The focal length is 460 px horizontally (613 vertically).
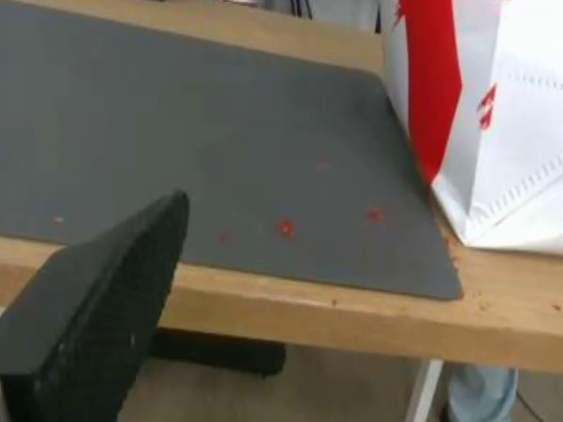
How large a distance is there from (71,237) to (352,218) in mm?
169

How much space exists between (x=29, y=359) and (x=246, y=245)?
20.4 centimetres

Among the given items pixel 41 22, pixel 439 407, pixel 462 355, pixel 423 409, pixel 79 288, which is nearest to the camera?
pixel 79 288

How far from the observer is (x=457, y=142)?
303mm

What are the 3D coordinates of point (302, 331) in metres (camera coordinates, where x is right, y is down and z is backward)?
(0.012, 0.049, -0.249)

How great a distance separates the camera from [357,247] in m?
0.286

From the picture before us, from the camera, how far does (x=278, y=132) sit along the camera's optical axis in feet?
1.346

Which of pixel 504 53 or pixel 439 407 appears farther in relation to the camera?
pixel 439 407

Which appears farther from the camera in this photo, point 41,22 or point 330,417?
point 330,417

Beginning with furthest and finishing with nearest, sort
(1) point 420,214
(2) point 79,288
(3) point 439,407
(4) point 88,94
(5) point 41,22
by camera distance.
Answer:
(3) point 439,407, (5) point 41,22, (4) point 88,94, (1) point 420,214, (2) point 79,288

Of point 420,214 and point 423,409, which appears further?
point 423,409

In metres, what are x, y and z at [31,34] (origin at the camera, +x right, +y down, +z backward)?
(-0.261, -0.140, -0.516)

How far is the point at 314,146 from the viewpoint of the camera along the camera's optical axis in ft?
1.308

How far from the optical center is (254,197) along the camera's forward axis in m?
0.317

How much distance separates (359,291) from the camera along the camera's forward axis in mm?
254

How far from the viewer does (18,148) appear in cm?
32.7

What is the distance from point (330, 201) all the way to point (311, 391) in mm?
1091

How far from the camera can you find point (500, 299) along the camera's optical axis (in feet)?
0.853

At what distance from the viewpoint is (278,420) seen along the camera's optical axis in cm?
125.6

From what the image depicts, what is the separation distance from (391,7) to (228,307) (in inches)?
8.69

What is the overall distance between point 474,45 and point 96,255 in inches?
10.28

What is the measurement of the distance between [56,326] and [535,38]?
284 millimetres

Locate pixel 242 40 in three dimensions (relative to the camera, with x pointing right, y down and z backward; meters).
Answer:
(-0.053, -0.179, -0.651)
